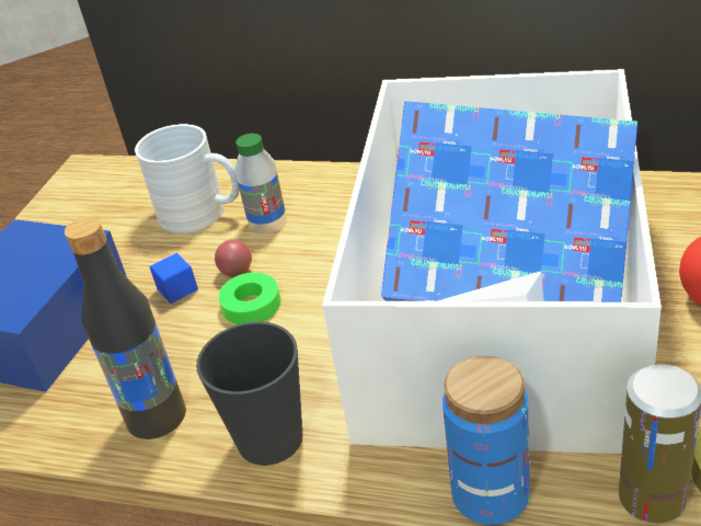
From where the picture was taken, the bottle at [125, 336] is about 79.4 cm away.
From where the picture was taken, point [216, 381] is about 81.7 cm away.
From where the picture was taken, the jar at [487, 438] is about 67.6 cm away.
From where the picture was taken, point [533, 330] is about 71.1 cm away.
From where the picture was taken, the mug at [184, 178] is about 109.0 cm away.
